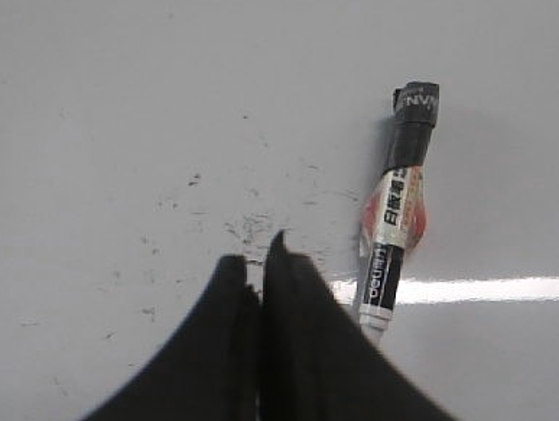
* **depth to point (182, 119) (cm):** 35.9
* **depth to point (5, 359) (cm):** 33.8
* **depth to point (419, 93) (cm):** 33.1
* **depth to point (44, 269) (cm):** 34.6
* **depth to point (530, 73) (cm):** 36.0
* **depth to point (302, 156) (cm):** 35.4
